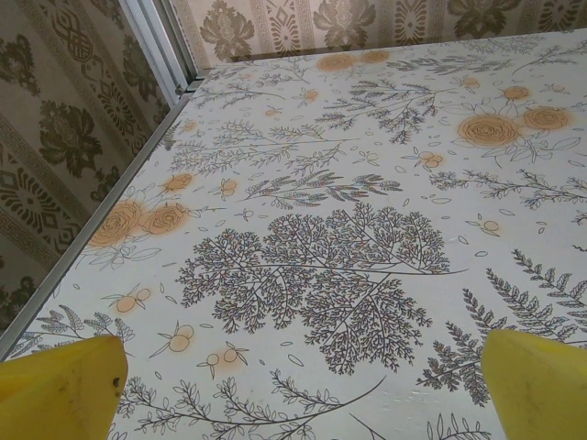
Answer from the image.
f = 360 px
Where along the depth axis is point 419,423, counting from the camera?
A) 223mm
B) 143mm
C) 346mm
D) 538mm
=> B
Does point 16,140 fall at a range of less than 500mm from the camera?
A) No
B) Yes
=> B
Between point 356,302 and point 148,254, which is nearer the lens?
A) point 148,254
B) point 356,302
=> B
Are the camera and point 435,112 separated by more than 100mm?
A) No
B) Yes
=> B
Between point 148,254 and point 565,159, how far is it?
A) 276mm
B) 182mm
=> A
